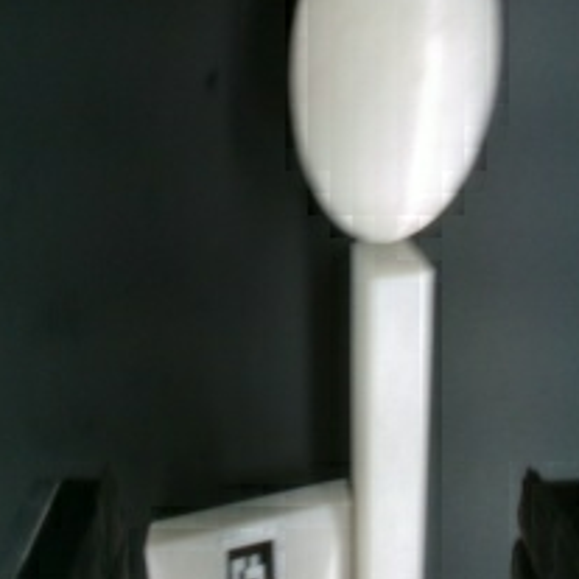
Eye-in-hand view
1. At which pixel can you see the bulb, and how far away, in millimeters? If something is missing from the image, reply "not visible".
(392, 96), 121 millimeters
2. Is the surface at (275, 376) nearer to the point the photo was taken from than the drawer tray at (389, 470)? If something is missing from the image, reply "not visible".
not visible
